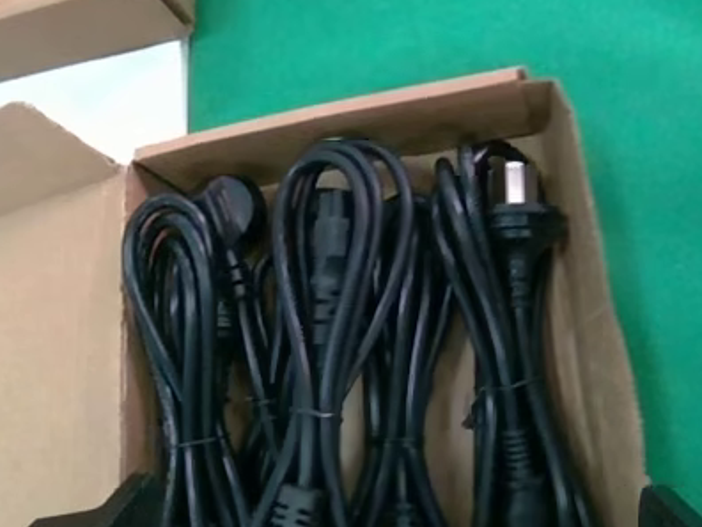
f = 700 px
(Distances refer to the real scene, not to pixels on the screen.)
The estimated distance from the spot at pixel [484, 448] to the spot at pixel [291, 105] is 7.3 inches.
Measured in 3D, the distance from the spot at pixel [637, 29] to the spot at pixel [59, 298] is 11.1 inches.
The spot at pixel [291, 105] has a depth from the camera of 13.5 inches.
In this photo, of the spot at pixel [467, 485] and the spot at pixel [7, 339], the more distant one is the spot at pixel [7, 339].
